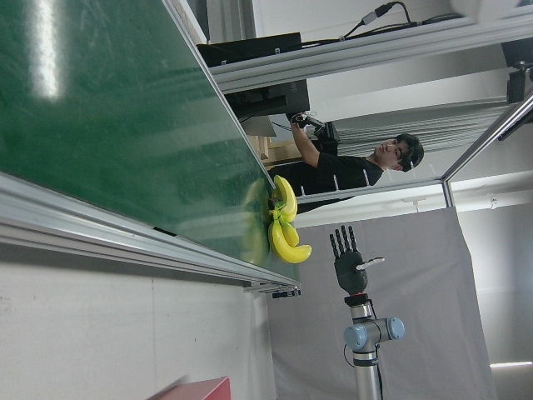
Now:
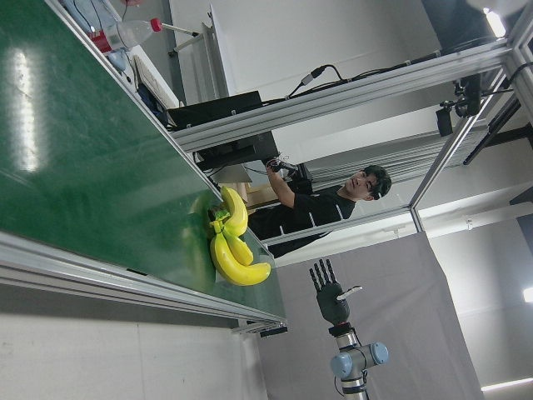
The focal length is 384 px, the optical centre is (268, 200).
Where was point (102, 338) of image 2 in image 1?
[114, 294]
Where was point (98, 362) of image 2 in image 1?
[108, 319]
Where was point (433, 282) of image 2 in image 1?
[456, 260]
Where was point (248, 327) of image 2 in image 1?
[261, 287]
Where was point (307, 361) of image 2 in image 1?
[316, 325]
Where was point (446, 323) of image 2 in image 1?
[464, 303]
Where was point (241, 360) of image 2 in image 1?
[252, 320]
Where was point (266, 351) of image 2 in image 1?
[275, 311]
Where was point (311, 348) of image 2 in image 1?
[320, 313]
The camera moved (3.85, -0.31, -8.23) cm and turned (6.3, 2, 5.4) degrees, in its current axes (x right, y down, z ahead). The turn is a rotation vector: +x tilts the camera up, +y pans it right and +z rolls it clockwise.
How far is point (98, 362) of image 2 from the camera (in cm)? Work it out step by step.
Match in image 1: (108, 319)
Lens distortion: small
With the camera's turn undone = (108, 319) rotated by (-6.3, -2, -5.4) degrees = (99, 386)
Disparity in y = 386 - 362 = 24 px
Pixels from centre = 386 - 200 = 186 px
Depth = (focal length * move down - pixels from centre * move ahead) / disparity = (384 * (-0.31) - 186 * (-8.23)) / 24 = (-119.04 - (-1530.78)) / 24 = 1411.74 / 24 = 58.8 cm
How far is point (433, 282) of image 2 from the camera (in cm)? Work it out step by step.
Match in image 1: (456, 260)
Lens distortion: small
With the camera's turn undone = (456, 260) rotated by (-6.3, -2, -5.4) degrees = (450, 285)
Disparity in x = 450 - 433 = 17 px
Pixels from centre = 450 - 268 = 182 px
Depth = (focal length * move right - pixels from centre * move ahead) / disparity = (384 * 3.85 - 182 * (-8.23)) / 17 = (1478.4 - (-1497.86)) / 17 = 2976.26 / 17 = 175.1 cm
